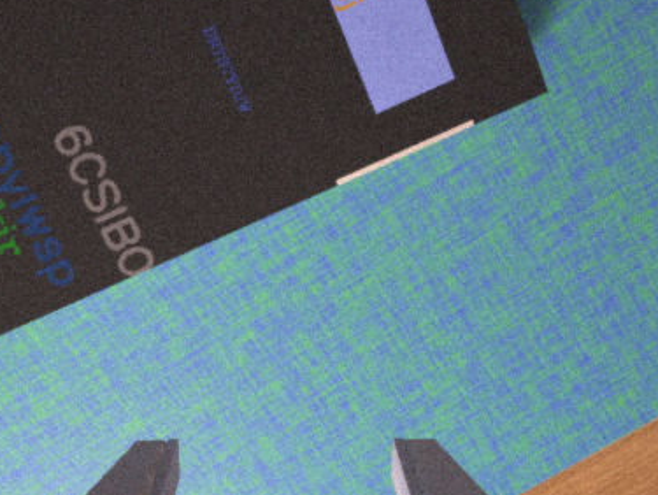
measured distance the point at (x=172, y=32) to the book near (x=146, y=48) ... 0.9cm
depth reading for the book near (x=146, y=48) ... 22.2cm
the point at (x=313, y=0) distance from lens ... 22.3cm
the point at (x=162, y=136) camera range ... 22.8cm
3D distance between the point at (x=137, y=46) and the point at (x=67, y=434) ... 14.8cm
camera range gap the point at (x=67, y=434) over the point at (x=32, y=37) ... 6.0cm
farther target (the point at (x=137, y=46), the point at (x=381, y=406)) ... the point at (x=381, y=406)
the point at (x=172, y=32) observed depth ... 22.1cm
